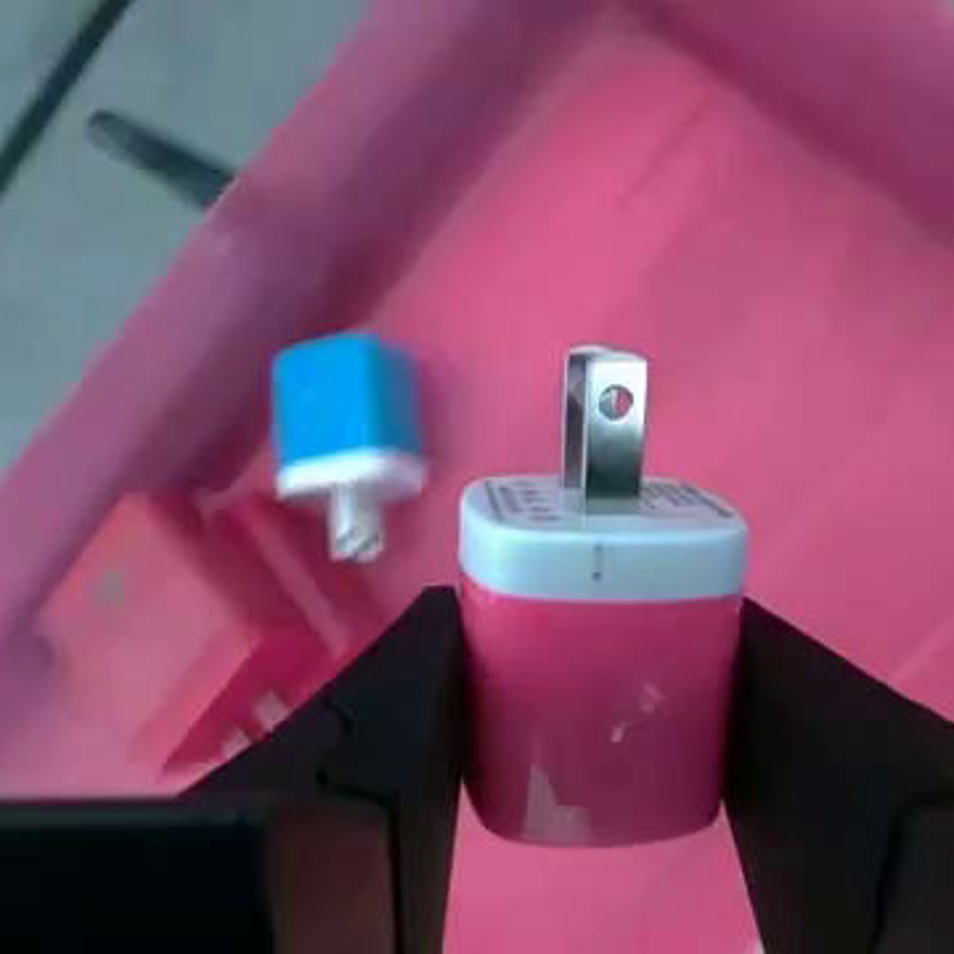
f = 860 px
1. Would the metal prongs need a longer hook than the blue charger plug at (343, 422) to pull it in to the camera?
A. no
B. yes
A.
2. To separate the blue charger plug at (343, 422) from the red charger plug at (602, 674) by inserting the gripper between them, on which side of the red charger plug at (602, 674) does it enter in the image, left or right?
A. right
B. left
B.
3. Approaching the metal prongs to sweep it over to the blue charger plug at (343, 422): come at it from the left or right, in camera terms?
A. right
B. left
A.
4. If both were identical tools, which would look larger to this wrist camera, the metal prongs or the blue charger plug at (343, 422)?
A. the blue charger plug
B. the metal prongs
B.
